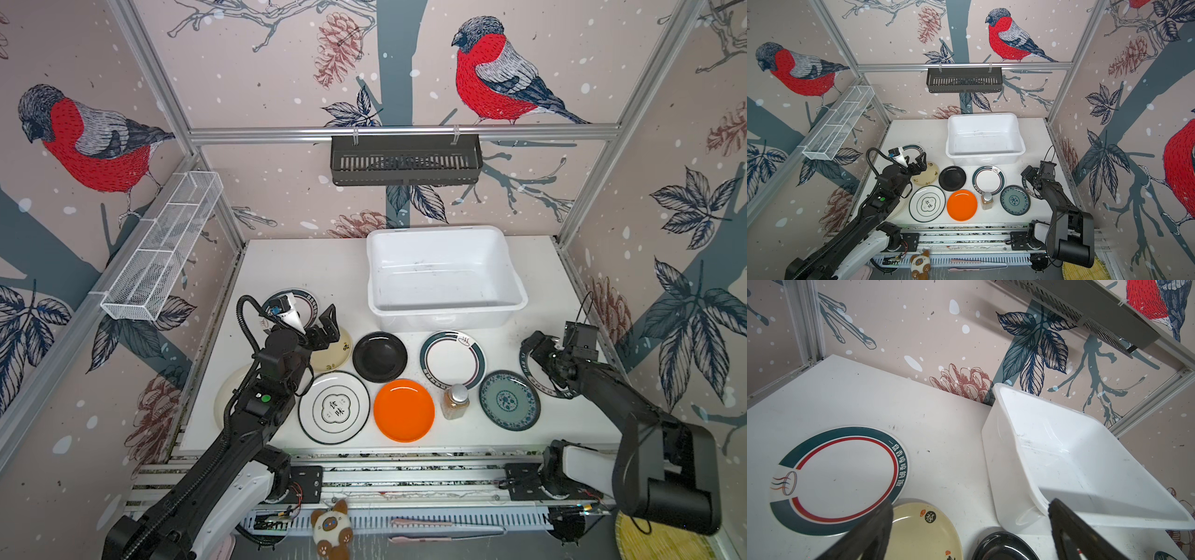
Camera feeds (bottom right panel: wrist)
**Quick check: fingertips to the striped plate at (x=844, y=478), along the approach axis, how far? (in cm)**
13 cm

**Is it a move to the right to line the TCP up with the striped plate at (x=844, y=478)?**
nope

